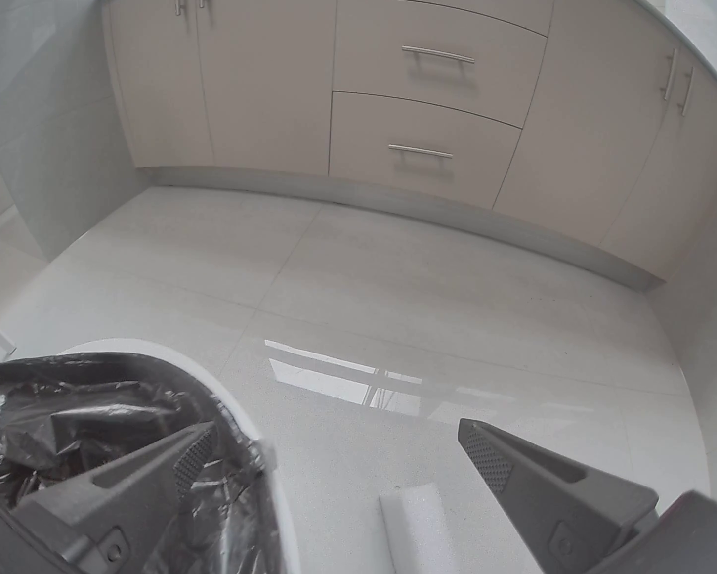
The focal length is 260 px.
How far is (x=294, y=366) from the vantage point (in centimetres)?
39.1

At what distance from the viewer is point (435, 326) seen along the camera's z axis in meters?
0.49

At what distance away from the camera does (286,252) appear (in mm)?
594

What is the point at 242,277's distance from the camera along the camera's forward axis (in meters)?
0.52

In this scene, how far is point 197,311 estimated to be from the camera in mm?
439

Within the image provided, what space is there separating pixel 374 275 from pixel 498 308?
0.29m

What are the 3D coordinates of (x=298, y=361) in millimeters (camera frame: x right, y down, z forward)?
(-97, 120, 399)

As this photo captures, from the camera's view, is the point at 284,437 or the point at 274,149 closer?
the point at 284,437

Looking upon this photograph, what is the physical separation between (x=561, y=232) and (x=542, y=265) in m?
0.12

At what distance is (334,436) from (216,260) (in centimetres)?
46.6

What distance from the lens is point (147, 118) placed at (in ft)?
1.93

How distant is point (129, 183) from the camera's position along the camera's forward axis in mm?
718

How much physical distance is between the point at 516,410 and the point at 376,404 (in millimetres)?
245

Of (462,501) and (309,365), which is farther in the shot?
(309,365)

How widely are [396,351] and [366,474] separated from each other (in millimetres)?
204

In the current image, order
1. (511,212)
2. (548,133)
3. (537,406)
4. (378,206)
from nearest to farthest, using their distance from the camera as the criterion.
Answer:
(537,406) < (548,133) < (511,212) < (378,206)

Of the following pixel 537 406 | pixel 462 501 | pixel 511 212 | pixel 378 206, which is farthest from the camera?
pixel 378 206

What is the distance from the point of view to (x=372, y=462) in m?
0.30

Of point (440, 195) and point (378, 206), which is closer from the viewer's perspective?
point (440, 195)

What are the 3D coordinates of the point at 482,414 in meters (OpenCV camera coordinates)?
(0.204, 0.202, 0.370)

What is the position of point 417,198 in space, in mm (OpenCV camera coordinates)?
(173, -253, 715)

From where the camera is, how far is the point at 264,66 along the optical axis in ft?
1.60

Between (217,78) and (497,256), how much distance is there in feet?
3.01
